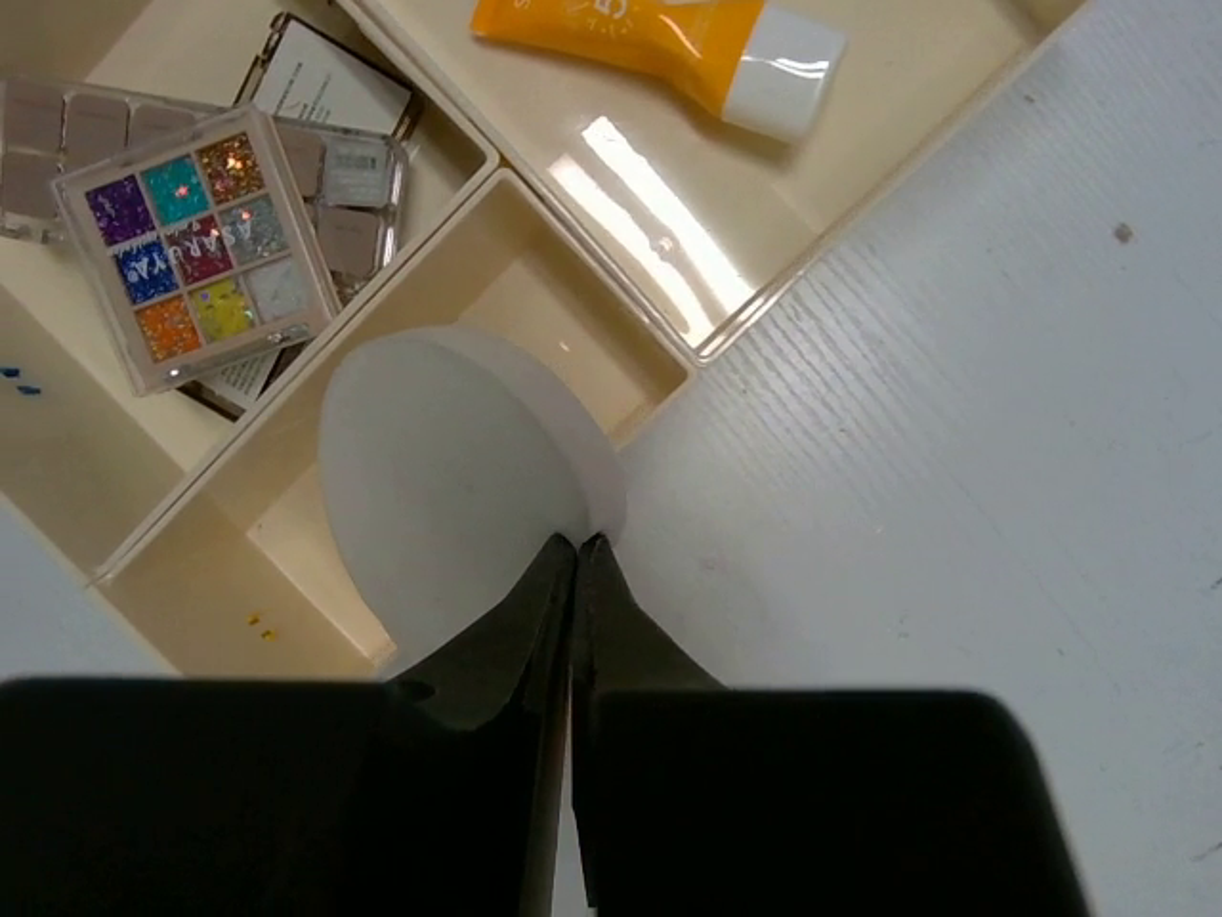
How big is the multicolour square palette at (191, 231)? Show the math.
Actual size: about 6.9 cm
Edges: (158, 143), (240, 357)
Size in pixels = sqrt((240 - 158)^2 + (357 - 143)^2) = 229 px
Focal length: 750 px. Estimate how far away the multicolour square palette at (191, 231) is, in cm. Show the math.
Distance from the camera = focal length * actual size / size in pixels = 750 * 6.9 / 229 = 22.6 cm
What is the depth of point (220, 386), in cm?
25.7
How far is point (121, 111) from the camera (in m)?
0.23
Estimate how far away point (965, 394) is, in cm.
26.0
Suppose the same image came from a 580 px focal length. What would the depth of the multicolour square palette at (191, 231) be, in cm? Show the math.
Distance from the camera = focal length * actual size / size in pixels = 580 * 6.9 / 229 = 17.5 cm
